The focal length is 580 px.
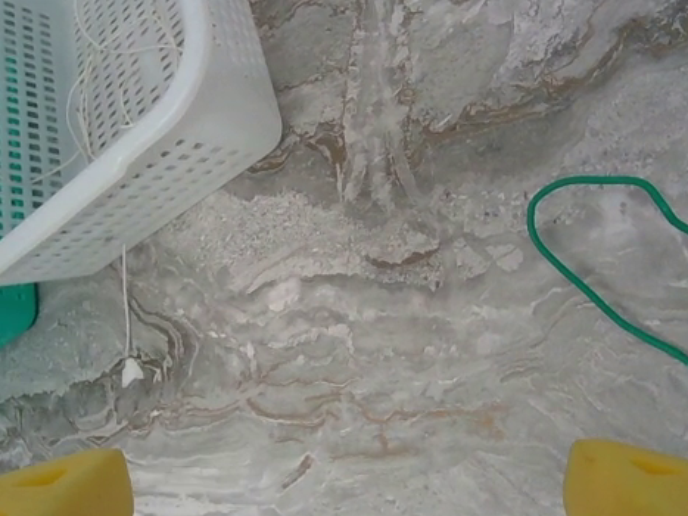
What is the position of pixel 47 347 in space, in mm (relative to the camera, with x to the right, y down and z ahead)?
(-225, 68, 435)

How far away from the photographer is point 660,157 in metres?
0.225

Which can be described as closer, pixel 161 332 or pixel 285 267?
pixel 285 267

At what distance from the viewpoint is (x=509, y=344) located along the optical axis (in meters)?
0.243

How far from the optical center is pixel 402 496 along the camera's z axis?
256mm

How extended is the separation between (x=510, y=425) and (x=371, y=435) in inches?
2.61

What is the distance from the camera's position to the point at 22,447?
428 millimetres

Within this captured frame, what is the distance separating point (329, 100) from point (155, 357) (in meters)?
0.193

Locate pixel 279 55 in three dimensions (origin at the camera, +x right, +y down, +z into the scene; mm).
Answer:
(-40, -126, 356)

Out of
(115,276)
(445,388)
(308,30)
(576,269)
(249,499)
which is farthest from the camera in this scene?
(115,276)

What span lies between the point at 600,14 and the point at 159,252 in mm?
289

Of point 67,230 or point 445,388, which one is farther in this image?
point 67,230

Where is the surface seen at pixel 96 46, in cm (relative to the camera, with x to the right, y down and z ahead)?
(-20.4, -17.4, 46.9)

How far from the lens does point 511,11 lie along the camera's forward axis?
0.273 meters

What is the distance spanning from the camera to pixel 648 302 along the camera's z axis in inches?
8.55

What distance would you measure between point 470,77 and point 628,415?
0.166m

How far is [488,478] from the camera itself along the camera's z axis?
0.779 feet

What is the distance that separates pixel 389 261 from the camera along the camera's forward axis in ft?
0.930

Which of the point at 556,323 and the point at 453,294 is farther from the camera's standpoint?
the point at 453,294

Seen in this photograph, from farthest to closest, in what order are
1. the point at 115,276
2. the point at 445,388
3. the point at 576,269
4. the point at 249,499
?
the point at 115,276 → the point at 249,499 → the point at 445,388 → the point at 576,269

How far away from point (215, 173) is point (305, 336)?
0.348ft

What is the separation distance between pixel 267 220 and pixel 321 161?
0.155ft

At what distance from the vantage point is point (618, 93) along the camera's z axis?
23.8 cm
